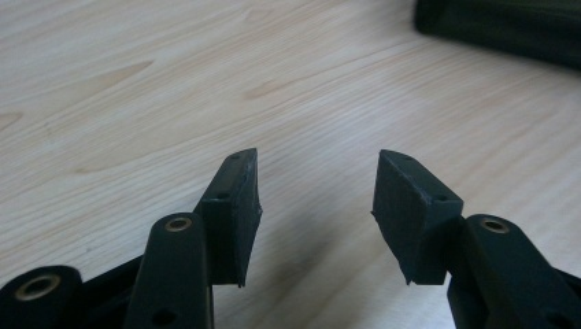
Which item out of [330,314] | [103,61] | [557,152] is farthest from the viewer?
[103,61]

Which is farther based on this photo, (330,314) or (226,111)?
(226,111)

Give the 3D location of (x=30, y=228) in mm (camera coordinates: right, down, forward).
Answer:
(-115, 28, 131)

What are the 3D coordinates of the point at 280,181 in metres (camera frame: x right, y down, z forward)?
(-0.005, 0.008, 0.141)

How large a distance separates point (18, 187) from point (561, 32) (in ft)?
0.944

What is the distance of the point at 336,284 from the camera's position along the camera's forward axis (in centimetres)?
12.1

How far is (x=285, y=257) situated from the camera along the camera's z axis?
0.126 metres

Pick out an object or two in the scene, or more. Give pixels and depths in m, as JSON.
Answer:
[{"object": "pouch", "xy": [499, 23], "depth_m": 0.165}]

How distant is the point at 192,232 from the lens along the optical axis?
68mm

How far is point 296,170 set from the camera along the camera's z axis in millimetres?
144

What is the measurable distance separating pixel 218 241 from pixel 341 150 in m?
0.090

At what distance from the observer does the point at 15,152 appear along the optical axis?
148 mm

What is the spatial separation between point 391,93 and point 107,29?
181 millimetres

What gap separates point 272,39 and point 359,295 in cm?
15.2

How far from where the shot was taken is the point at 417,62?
0.579 ft

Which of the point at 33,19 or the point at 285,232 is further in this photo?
the point at 33,19

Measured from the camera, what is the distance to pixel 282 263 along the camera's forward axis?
124 millimetres

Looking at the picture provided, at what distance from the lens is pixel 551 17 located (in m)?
0.156
